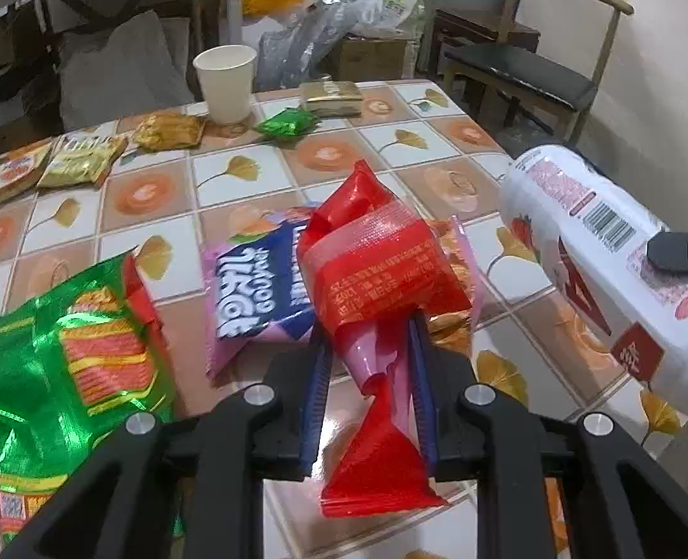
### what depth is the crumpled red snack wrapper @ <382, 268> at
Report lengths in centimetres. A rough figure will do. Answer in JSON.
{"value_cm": 11}

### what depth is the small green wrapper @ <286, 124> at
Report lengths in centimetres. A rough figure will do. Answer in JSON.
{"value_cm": 41}

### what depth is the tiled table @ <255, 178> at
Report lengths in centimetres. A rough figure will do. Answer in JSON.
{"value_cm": 37}

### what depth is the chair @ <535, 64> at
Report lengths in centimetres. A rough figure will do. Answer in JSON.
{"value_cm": 91}

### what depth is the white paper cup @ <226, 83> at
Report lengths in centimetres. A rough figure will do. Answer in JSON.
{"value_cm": 39}

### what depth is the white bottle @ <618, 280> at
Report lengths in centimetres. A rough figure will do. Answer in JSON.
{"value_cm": 13}

